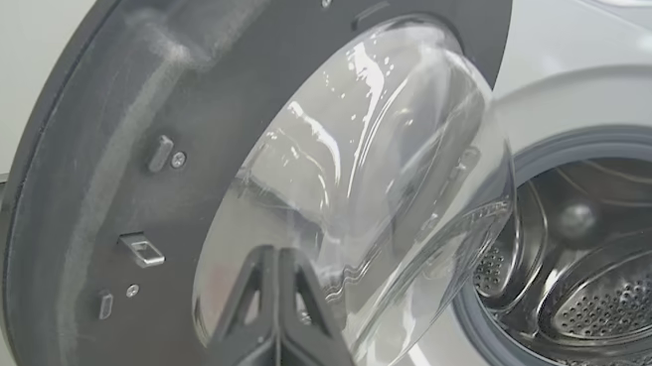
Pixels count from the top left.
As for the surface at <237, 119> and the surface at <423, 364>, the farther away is the surface at <423, 364>.
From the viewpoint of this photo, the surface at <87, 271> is 8 inches away.
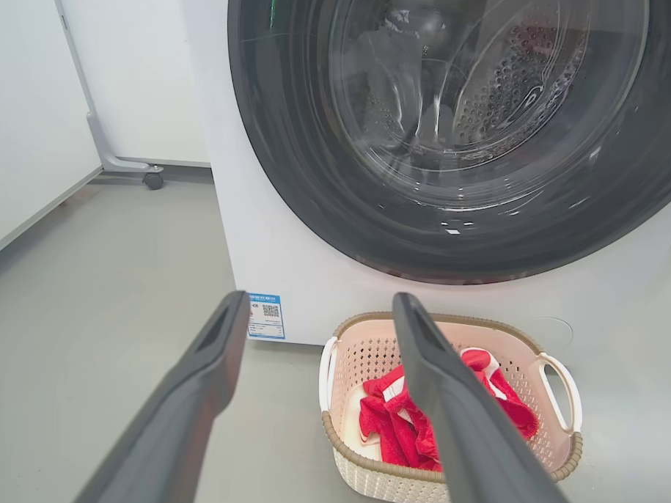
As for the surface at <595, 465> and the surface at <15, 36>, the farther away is the surface at <15, 36>.
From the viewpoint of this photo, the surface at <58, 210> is 40 inches away.
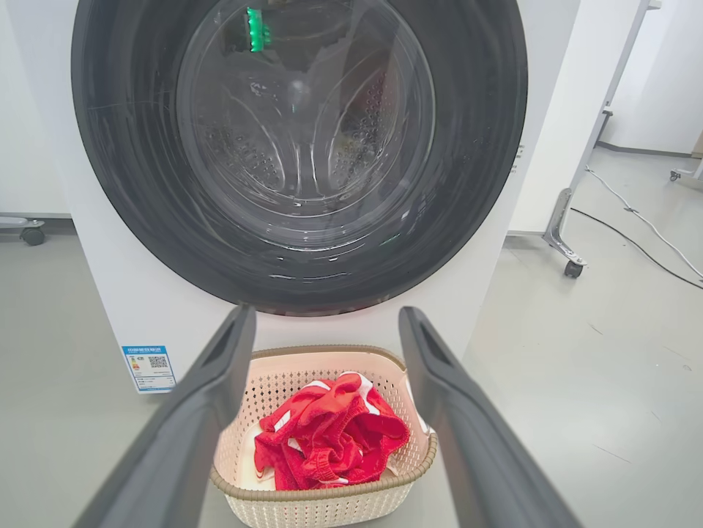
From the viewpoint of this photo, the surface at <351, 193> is 19 inches away.
